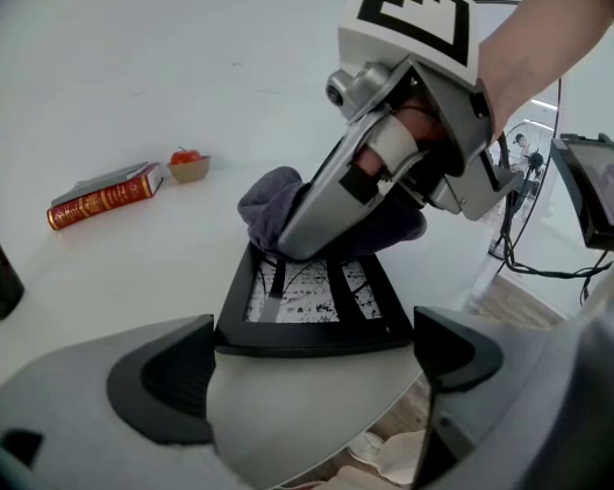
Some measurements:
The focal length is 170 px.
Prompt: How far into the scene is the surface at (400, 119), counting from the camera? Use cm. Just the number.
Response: 8

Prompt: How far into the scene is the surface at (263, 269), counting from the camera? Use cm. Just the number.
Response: 14

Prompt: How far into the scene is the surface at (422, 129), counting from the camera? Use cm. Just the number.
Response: 8

